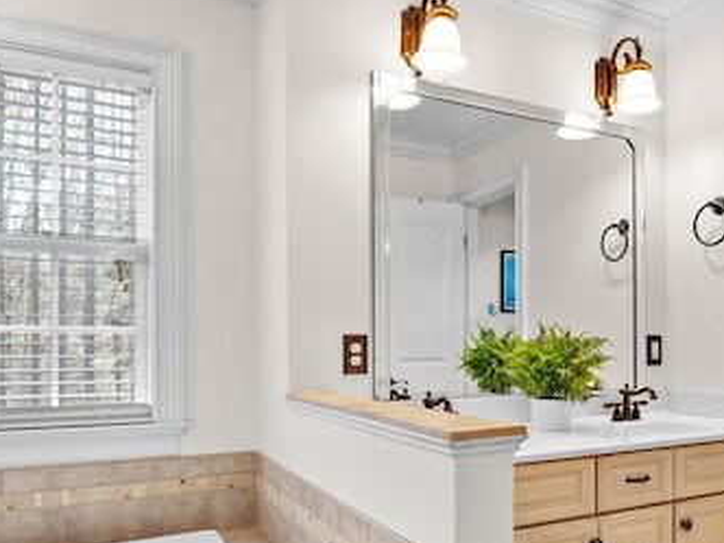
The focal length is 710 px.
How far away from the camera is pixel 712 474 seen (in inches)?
82.2

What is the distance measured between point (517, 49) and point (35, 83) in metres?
1.64

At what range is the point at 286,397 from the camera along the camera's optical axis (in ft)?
7.27

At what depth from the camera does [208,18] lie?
2.63 m

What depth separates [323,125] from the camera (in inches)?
91.0

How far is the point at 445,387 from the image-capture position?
2405 millimetres

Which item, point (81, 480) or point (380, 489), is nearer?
point (380, 489)

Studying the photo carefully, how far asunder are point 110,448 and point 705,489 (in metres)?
1.92

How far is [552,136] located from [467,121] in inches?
14.8

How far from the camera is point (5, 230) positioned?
2.38 m

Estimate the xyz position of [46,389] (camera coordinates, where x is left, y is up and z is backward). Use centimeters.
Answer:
(100, -38, -239)

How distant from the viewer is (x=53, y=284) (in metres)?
2.43

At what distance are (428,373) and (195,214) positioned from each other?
3.22ft

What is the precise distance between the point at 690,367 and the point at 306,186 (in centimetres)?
168

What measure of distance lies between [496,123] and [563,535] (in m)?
1.43

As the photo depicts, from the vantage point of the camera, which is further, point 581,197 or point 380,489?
point 581,197

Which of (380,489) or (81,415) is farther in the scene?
(81,415)

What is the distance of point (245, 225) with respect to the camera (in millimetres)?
2613

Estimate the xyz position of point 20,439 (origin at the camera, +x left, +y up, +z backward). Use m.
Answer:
(1.05, -0.53, -2.31)

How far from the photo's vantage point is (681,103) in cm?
281

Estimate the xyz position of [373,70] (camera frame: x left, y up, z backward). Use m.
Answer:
(-0.05, 0.66, -2.38)
